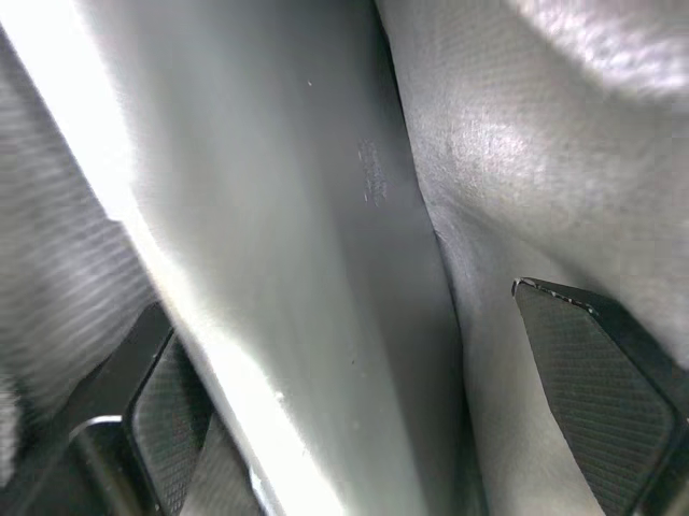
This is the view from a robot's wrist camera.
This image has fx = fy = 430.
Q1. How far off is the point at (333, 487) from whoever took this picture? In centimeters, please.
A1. About 8.2 cm

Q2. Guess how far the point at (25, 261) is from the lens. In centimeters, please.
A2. About 6.3 cm

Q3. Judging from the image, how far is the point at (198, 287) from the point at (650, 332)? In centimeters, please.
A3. About 7.4 cm

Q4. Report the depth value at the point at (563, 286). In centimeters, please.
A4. About 8.4 cm

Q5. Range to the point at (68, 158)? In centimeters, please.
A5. About 6.5 cm

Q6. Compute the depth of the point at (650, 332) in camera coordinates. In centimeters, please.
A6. About 6.8 cm

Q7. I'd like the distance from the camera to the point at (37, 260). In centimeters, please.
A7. About 6.4 cm

